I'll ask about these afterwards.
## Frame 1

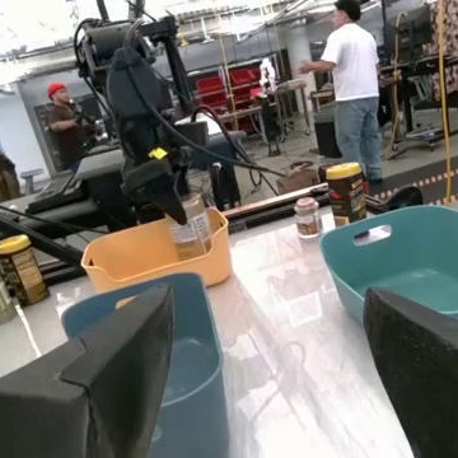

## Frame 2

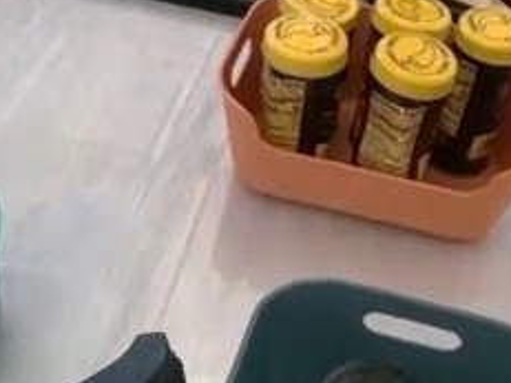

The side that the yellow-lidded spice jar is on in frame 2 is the right.
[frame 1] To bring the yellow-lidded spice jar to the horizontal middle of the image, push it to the right.
